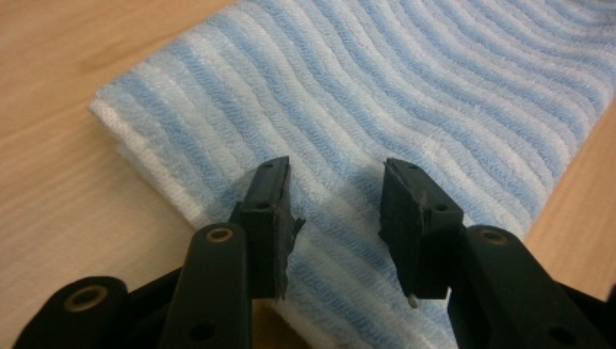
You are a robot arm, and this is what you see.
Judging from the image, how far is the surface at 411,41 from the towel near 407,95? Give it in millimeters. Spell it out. thirty-four millimetres
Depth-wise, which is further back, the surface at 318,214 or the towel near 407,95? the towel near 407,95
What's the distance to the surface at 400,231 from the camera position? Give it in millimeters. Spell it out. eighty-three millimetres
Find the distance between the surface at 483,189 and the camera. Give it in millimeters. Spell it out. one hundred twelve millimetres
